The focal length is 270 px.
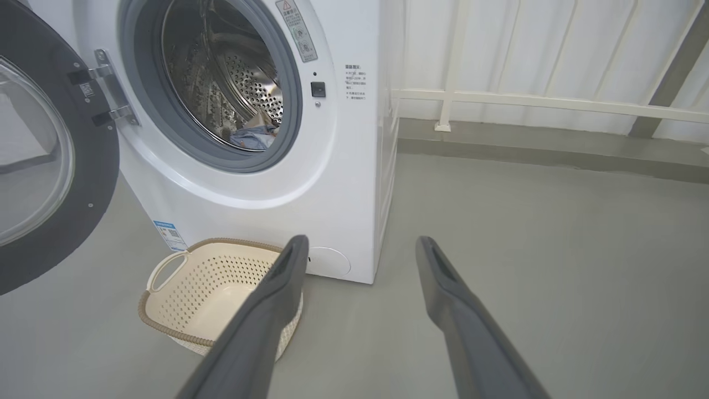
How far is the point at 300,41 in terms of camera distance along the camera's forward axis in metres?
0.389

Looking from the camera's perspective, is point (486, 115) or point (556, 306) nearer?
point (556, 306)

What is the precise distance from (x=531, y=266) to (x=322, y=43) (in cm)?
73.9

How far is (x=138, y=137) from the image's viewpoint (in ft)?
1.853

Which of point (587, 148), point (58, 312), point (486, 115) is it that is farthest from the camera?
point (486, 115)

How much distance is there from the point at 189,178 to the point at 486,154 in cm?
113.6

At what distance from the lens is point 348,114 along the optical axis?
1.378 ft

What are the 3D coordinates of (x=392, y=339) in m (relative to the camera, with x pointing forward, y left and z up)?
(0.588, -0.087, -0.257)

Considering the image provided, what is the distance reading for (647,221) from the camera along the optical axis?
0.856m

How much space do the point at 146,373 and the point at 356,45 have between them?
2.366 feet

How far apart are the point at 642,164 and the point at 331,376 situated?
1429 mm

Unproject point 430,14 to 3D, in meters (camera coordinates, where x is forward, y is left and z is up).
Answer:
(1.107, -0.323, 0.862)

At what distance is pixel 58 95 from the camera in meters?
0.416

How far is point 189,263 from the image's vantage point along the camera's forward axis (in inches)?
24.60

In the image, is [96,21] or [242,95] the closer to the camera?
[96,21]

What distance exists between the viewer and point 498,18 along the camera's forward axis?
3.508 feet

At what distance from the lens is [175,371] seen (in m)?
0.545

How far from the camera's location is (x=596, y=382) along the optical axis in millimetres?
502

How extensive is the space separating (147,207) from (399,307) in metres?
0.675

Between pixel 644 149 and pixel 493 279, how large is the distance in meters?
1.082

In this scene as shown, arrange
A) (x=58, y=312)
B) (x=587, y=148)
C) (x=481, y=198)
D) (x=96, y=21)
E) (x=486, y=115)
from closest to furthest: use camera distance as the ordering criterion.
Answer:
1. (x=96, y=21)
2. (x=58, y=312)
3. (x=481, y=198)
4. (x=587, y=148)
5. (x=486, y=115)

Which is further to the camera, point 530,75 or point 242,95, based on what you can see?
point 530,75

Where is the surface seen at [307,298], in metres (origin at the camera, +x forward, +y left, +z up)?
(0.671, 0.112, -0.192)
